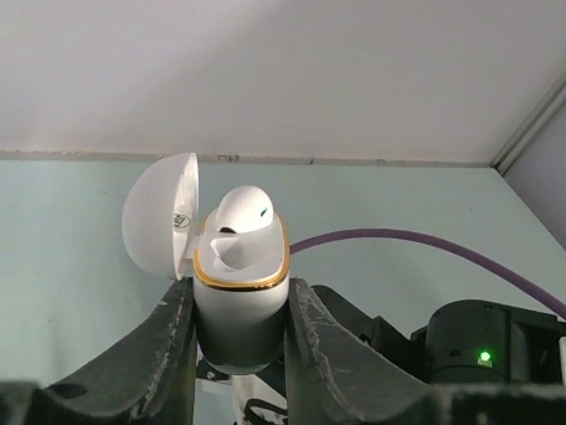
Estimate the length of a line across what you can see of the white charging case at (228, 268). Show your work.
True span ≈ 5.4 cm
Edges: (152, 166), (282, 340)
Span in the image = sqrt((282 - 152)^2 + (340 - 166)^2) = 217 px
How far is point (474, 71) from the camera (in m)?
0.811
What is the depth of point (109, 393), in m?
0.076
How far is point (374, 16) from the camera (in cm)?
67.6
